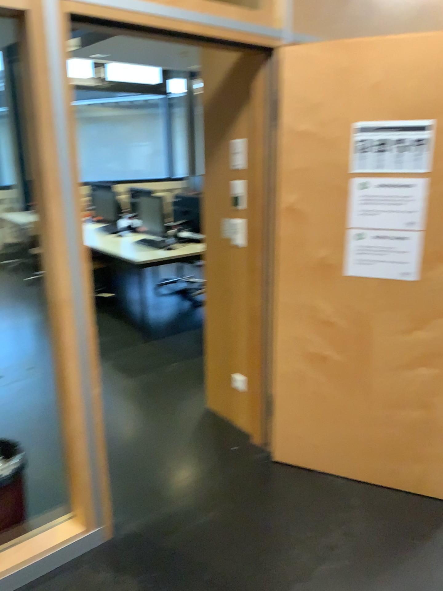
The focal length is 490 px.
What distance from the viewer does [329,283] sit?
7.37 ft

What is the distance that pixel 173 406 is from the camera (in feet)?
10.4

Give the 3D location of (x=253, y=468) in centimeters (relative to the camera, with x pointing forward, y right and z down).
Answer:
(254, 17, 93)

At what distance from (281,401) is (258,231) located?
34.3 inches

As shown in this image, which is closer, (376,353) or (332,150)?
(332,150)

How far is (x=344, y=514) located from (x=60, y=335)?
1.49m

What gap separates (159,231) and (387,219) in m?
2.81

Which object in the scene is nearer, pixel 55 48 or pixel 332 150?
pixel 55 48

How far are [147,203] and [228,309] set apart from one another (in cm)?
211

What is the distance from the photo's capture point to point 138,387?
3.42 metres

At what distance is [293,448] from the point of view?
254cm

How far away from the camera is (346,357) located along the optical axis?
90.8 inches

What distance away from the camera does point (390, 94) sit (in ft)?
6.40

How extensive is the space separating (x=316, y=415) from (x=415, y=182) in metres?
1.19

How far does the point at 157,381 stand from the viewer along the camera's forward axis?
354cm

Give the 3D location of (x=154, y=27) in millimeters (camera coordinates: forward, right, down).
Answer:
(1831, -246, -973)

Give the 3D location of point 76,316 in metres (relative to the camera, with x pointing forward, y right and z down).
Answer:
(1.83, -0.54, 0.10)

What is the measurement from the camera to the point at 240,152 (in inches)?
95.9

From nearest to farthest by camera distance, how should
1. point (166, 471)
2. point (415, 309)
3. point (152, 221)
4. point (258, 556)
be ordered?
point (258, 556) → point (415, 309) → point (166, 471) → point (152, 221)

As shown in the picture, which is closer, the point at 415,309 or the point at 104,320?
the point at 415,309

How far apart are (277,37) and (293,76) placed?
0.20 metres

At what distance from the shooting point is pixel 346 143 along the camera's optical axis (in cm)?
206

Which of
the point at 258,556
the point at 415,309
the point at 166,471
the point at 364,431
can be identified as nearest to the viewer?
the point at 258,556
